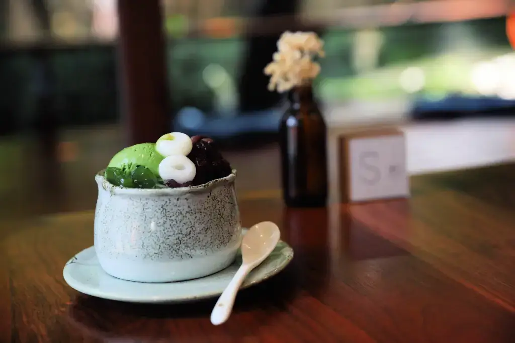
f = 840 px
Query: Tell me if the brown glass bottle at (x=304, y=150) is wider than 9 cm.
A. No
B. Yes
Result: A
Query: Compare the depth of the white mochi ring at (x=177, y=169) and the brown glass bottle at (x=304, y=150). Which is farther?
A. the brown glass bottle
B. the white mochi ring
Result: A
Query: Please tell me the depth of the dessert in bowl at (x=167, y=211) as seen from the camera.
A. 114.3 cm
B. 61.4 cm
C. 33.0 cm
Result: B
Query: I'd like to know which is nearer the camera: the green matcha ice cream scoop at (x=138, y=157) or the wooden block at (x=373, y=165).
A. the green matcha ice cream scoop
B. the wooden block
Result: A
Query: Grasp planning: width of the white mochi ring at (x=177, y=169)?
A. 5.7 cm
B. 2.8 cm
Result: B
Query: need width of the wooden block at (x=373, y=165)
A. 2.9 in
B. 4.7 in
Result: A
